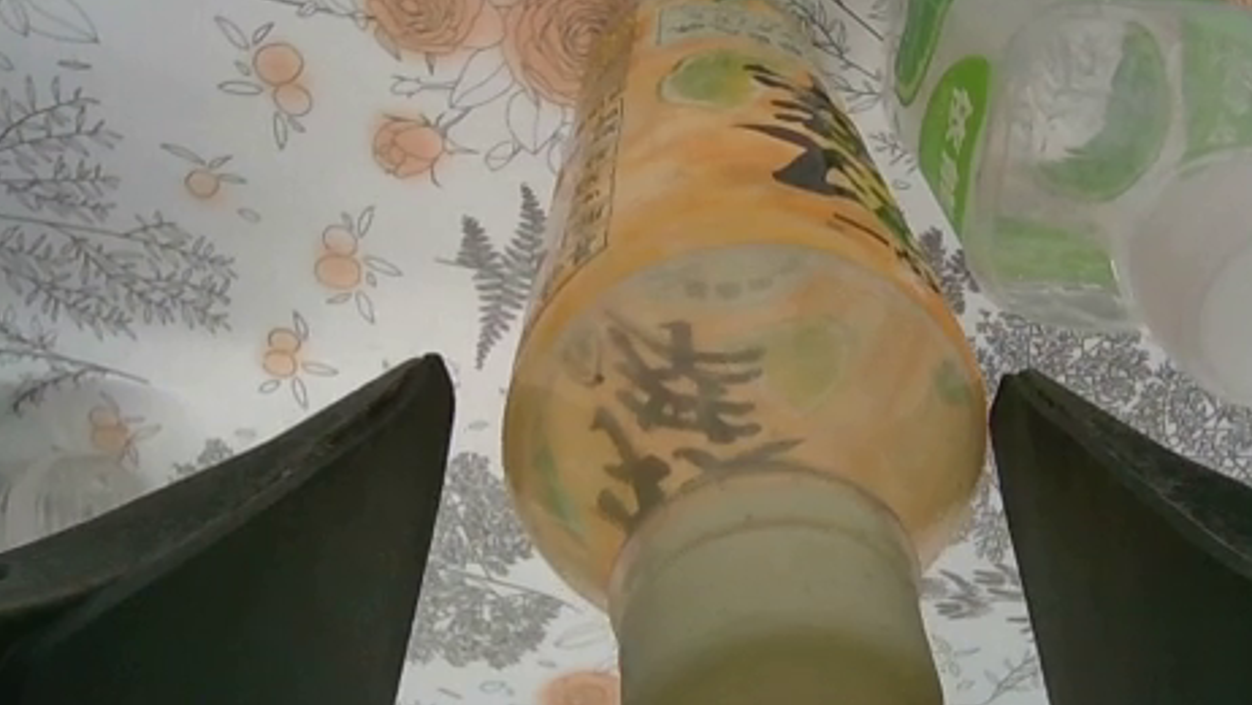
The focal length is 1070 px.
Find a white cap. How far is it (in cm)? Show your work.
Pixel: (784, 695)
Edges: (622, 672), (927, 643)
Size in pixels = √((927 - 622)² + (672 - 643)²) = 306 px
Real size ≈ 2.8 cm
Distance from the camera = focal length × real size / size in pixels = 1070 × 2.8 / 306 = 9.8 cm
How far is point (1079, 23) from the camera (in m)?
0.180
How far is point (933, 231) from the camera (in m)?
0.309
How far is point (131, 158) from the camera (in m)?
0.288
